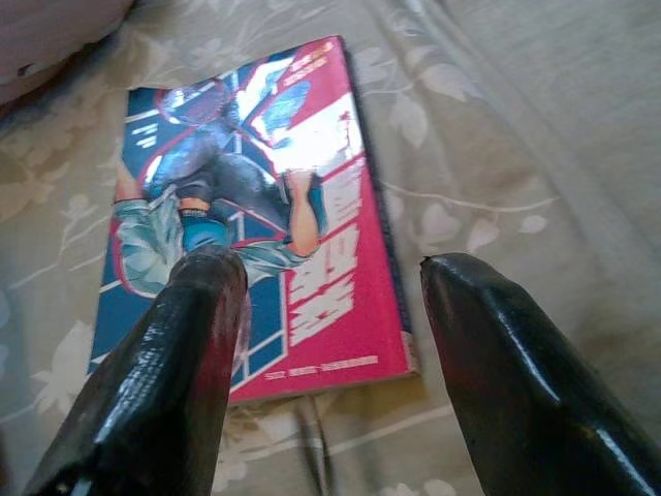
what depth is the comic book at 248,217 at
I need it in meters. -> Maybe 0.214 meters.
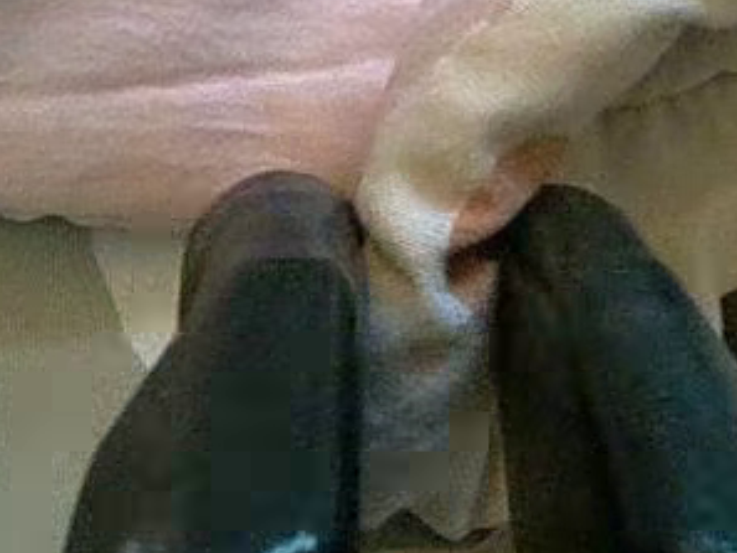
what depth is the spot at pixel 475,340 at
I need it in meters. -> Maybe 0.090 meters.
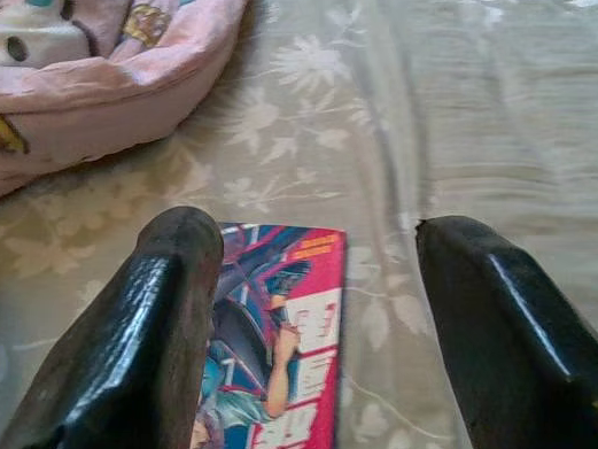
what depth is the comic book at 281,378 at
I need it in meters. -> Maybe 0.308 meters.
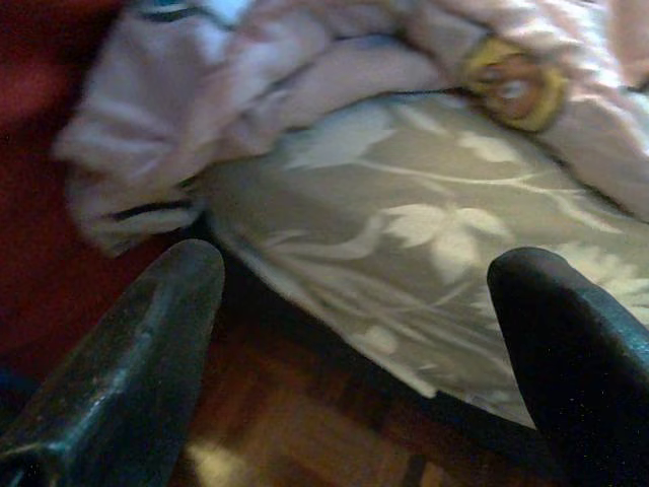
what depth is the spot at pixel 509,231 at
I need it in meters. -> Maybe 0.296 meters.
